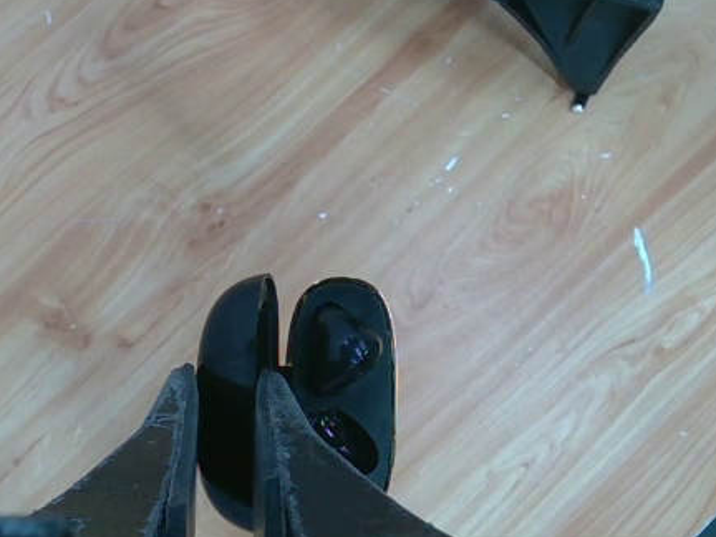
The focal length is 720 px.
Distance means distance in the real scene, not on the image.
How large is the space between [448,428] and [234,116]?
0.616ft

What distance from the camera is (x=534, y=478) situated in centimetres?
36.0

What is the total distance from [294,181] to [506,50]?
0.427 feet

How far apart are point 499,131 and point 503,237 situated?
5.5cm

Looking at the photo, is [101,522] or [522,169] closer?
[101,522]

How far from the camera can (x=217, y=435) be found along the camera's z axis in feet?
0.439

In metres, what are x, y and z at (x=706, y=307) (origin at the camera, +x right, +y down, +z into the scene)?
(0.170, 0.020, 0.387)

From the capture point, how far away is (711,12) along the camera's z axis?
413 millimetres

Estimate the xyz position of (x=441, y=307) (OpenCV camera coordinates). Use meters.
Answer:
(0.040, 0.020, 0.365)

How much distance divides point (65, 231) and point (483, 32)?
0.237 meters

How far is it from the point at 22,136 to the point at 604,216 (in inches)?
11.67

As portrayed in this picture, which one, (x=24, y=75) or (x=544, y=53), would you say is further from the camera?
(x=544, y=53)

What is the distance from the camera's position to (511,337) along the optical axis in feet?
1.210

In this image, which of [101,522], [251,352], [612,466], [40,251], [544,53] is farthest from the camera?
[544,53]

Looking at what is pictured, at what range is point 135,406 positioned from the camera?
1.093ft

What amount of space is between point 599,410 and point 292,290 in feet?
0.527

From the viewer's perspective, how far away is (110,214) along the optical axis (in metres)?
0.345

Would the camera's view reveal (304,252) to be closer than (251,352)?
No

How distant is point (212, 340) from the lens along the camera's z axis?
138mm

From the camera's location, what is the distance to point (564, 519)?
14.15 inches

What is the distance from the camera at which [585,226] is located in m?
0.384

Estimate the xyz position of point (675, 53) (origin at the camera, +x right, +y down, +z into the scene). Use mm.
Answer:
(161, -110, 406)

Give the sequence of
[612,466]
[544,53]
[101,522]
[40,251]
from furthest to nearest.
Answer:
[544,53]
[612,466]
[40,251]
[101,522]
